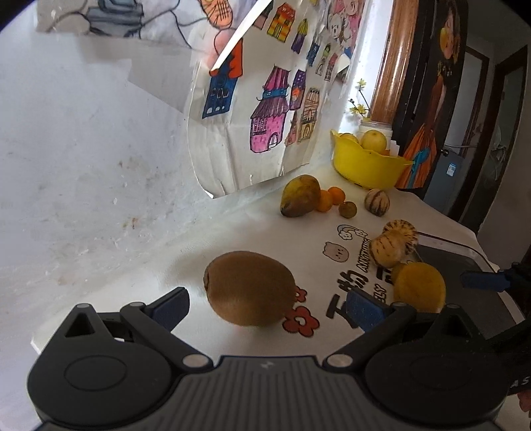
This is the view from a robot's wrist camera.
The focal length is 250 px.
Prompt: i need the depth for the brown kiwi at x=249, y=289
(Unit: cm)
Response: 14.4 centimetres.

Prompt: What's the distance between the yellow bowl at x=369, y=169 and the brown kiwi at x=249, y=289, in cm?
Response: Straight line: 44.8 centimetres.

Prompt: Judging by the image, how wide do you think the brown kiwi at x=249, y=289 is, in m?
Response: I'd say 0.060 metres.

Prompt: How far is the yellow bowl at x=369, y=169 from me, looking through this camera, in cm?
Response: Roughly 49.1 centimetres.

